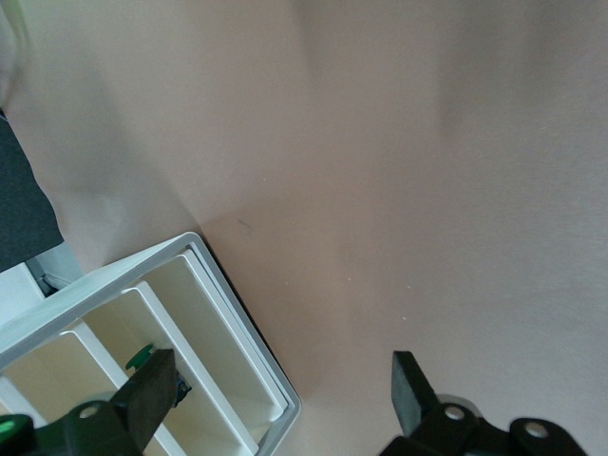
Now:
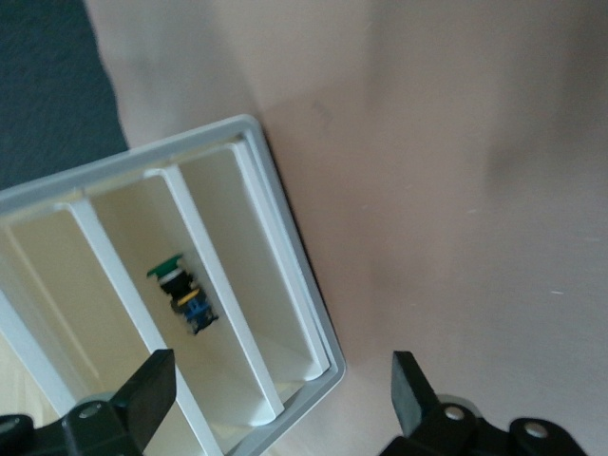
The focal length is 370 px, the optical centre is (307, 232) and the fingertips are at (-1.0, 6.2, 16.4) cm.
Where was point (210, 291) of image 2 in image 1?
[181, 367]
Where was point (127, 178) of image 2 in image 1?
[109, 298]
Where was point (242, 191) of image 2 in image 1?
[195, 285]
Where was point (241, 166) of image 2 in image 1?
[191, 268]
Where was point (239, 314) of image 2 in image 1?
[210, 380]
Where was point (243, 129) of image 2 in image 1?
[189, 242]
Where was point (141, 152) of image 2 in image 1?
[116, 278]
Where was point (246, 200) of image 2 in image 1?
[199, 291]
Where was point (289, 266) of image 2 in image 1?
[241, 335]
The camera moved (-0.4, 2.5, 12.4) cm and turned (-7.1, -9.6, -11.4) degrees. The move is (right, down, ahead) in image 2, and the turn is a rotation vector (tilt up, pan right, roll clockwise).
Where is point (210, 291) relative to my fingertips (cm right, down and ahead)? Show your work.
In image 1: (181, 367)
Lens distortion: small
With the camera's turn undone = (181, 367) rotated by (7.1, 9.6, 11.4) degrees = (232, 293)
Parallax in x = 232 - 210 = 22 px
Pixels from centre = 232 - 307 = -75 px
Depth = (focal length · move right - pixels from centre · move ahead) / parallax = (370 · (-0.4) - (-75) · 12.4) / 22 = (-148 - (-930)) / 22 = 782 / 22 = 35.5 cm
Right of the camera = (x - centre x) · depth / focal length = (210 - 307) · 35.5 / 370 = -9.3 cm
Down from the camera = (y - centre y) · depth / focal length = (291 - 232) · 35.5 / 370 = 5.7 cm
Offset = (right, down, depth) - fingertips = (-9.3, 5.7, 35.5) - (-1.0, 6.2, 16.4) = (-8.3, -0.5, 19.1) cm
Would the fingertips close on that exact spot? no
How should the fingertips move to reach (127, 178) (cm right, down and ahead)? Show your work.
In image 1: (109, 298)
Lens distortion: small
With the camera's turn undone = (109, 298) rotated by (7.1, 9.6, 11.4) degrees = (180, 217)
Parallax in x = 180 - 127 = 53 px
Pixels from centre = 180 - 307 = -127 px
Depth = (focal length · move right - pixels from centre · move ahead) / parallax = (370 · (-0.4) - (-127) · 12.4) / 53 = (-148 - (-1574.8)) / 53 = 1426.8 / 53 = 26.9 cm
Right of the camera = (x - centre x) · depth / focal length = (127 - 307) · 26.9 / 370 = -13.1 cm
Down from the camera = (y - centre y) · depth / focal length = (178 - 232) · 26.9 / 370 = -3.9 cm
Offset = (right, down, depth) - fingertips = (-13.1, -3.9, 26.9) - (-1.0, 6.2, 16.4) = (-12.1, -10.1, 10.5) cm
Would the fingertips close on that exact spot? no
